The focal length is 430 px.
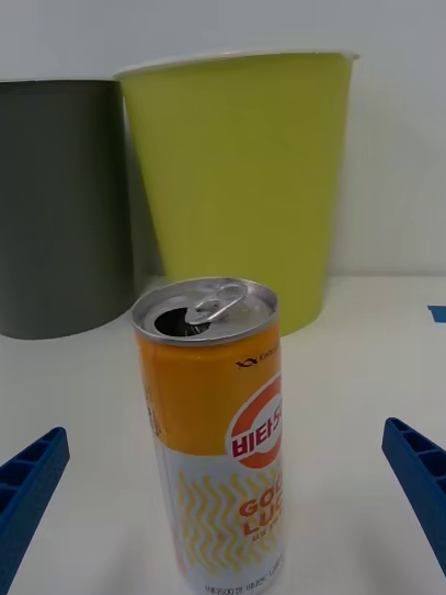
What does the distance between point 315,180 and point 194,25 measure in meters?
0.238

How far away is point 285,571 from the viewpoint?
19.0cm

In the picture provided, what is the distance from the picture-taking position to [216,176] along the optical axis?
12.90 inches

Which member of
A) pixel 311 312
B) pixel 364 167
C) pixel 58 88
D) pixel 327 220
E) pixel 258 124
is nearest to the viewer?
pixel 258 124

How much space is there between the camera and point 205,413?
13.5 centimetres

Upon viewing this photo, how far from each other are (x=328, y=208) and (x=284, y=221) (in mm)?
52

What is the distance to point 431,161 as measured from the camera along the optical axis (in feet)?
1.504

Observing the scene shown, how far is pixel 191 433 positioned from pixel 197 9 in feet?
1.497

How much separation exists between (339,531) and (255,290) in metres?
0.136

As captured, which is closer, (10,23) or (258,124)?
(258,124)

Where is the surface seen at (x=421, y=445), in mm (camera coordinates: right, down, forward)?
(60, 45, 129)

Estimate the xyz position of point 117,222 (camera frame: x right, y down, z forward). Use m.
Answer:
(-0.105, -0.074, 0.432)

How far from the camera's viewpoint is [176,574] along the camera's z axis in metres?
0.192

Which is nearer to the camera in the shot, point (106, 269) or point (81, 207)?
point (81, 207)

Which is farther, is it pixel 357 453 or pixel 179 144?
pixel 179 144

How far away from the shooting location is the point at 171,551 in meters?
0.203

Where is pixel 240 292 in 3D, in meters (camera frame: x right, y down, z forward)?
(0.006, -0.002, 0.151)

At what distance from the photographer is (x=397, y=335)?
15.08 inches

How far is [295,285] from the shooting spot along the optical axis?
1.257 ft

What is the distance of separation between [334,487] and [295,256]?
0.196 metres

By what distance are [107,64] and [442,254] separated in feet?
1.431

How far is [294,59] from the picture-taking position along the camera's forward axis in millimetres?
290

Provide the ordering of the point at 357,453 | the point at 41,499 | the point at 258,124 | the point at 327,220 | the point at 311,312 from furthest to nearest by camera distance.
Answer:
1. the point at 311,312
2. the point at 327,220
3. the point at 258,124
4. the point at 357,453
5. the point at 41,499
